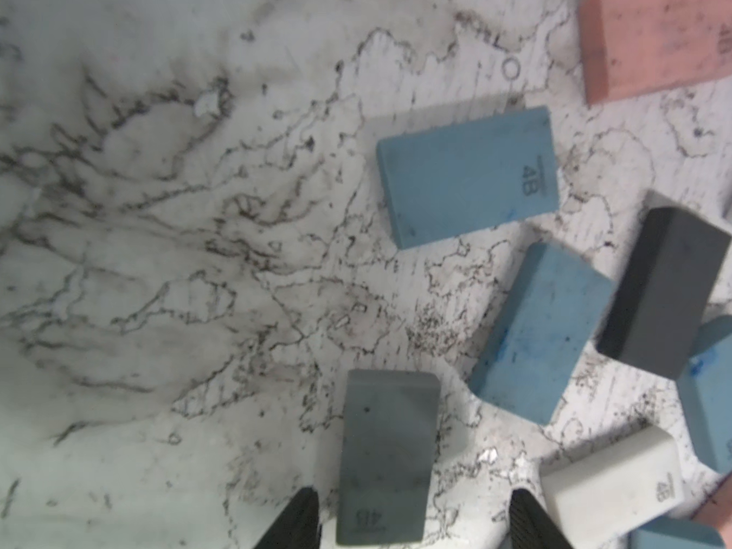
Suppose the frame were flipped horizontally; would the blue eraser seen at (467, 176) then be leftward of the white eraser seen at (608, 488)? no
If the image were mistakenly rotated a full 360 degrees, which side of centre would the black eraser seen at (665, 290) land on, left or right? right
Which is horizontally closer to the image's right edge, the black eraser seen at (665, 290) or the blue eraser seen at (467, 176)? the black eraser
